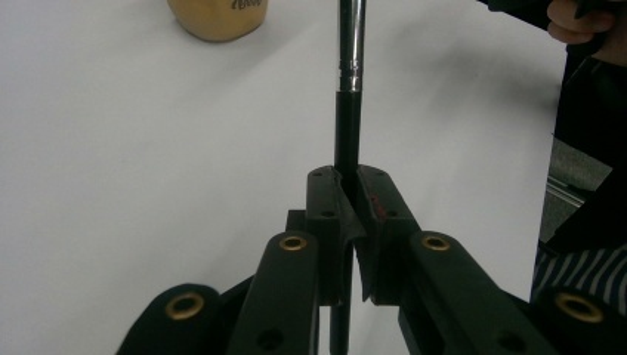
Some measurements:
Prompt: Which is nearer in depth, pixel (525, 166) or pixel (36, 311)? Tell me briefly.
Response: Pixel (36, 311) is nearer.

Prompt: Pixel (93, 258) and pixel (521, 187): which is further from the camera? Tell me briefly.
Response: It's pixel (521, 187).

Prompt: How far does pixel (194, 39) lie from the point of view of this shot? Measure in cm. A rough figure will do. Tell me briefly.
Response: It's 28 centimeters away.

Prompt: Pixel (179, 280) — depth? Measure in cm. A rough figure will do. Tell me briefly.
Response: I'd estimate 17 centimeters.

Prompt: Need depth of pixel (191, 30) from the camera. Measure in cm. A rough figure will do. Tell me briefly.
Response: It's roughly 27 centimeters from the lens.

